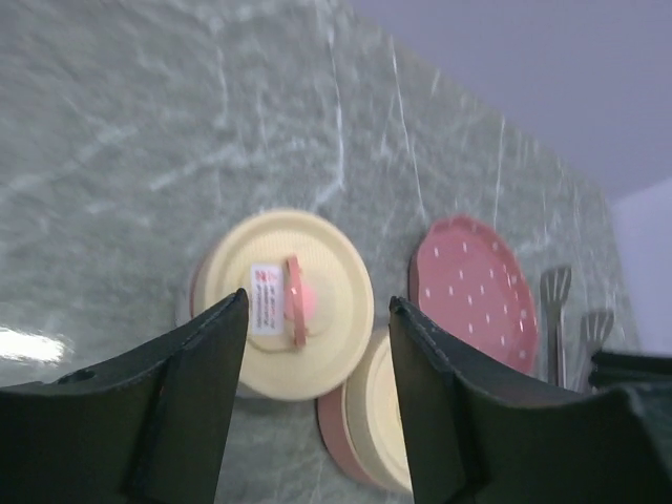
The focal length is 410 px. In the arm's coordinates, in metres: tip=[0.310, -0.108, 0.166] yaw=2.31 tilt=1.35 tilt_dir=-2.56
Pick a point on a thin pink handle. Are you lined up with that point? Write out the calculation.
Thin pink handle: pixel (292, 263)
Going straight down, the gripper lands at: (184, 361)
Error right in the picture ≈ 0.036 m
Error up in the picture ≈ 0.054 m
Picture right, in the arm's axes = (cos(yaw), sin(yaw)) = (cos(2.31), sin(2.31)) = (-0.674, 0.739)
Picture up, in the arm's axes = (-sin(yaw), cos(yaw)) = (-0.739, -0.674)
Move = error right · picture right + error up · picture up = 0.036 · (-0.674, 0.739) + 0.054 · (-0.739, -0.674) = (-0.064, -0.010) m
New position = tip + move = (0.310, -0.108) + (-0.064, -0.010) = (0.246, -0.118) m
Distance to move = √((-0.064)² + (-0.010)²) = 0.065 m
Lined up (within 0.02 m)? 0.065 ≥ 0.02, so no
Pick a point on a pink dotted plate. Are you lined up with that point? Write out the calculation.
Pink dotted plate: pixel (467, 282)
Going straight down, the gripper lands at: (184, 361)
Error right in the picture ≈ 0.286 m
Error up in the picture ≈ 0.114 m
Picture right, in the arm's axes = (cos(yaw), sin(yaw)) = (cos(2.31), sin(2.31)) = (-0.674, 0.739)
Picture up, in the arm's axes = (-sin(yaw), cos(yaw)) = (-0.739, -0.674)
Move = error right · picture right + error up · picture up = 0.286 · (-0.674, 0.739) + 0.114 · (-0.739, -0.674) = (-0.277, 0.135) m
New position = tip + move = (0.310, -0.108) + (-0.277, 0.135) = (0.033, 0.027) m
Distance to move = √((-0.277)² + 0.135²) = 0.308 m
Lined up (within 0.02 m)? 0.308 ≥ 0.02, so no
